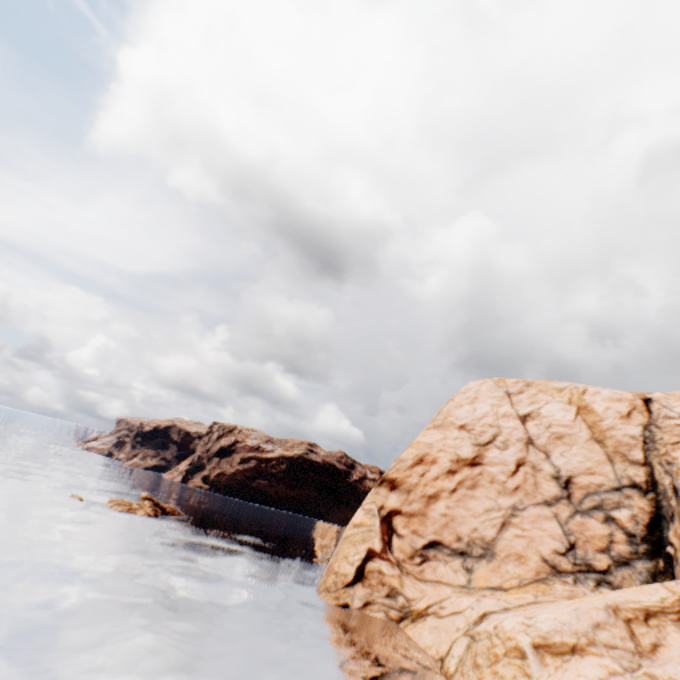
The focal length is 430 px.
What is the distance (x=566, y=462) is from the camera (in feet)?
144

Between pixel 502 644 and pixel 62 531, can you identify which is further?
pixel 62 531

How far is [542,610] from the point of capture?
2526 centimetres

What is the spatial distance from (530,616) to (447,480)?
2488cm

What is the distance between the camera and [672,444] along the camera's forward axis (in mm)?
37996

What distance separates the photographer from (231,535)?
5288cm

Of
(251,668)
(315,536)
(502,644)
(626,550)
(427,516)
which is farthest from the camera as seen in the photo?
(315,536)

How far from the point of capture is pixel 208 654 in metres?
21.7

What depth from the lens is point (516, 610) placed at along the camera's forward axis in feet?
93.7

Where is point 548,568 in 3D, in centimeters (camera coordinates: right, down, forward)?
(1867, 2054, 3680)

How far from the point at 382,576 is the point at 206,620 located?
54.5ft

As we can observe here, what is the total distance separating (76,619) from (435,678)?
20037 mm

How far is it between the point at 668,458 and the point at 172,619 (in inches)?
1658

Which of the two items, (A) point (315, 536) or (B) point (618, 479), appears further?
(A) point (315, 536)

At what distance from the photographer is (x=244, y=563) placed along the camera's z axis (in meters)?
41.1

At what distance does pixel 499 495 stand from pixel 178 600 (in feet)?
106

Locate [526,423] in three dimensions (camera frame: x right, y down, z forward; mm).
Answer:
(22477, 10268, 49940)

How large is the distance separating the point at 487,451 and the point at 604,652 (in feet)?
98.5

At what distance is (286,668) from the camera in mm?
21937

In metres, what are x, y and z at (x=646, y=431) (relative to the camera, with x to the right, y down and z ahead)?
(30.63, 9.33, 40.81)

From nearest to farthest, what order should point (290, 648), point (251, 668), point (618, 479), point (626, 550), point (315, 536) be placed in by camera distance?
point (251, 668), point (290, 648), point (626, 550), point (618, 479), point (315, 536)

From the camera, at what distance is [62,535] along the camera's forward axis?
36.2m

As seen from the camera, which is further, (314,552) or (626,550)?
(314,552)
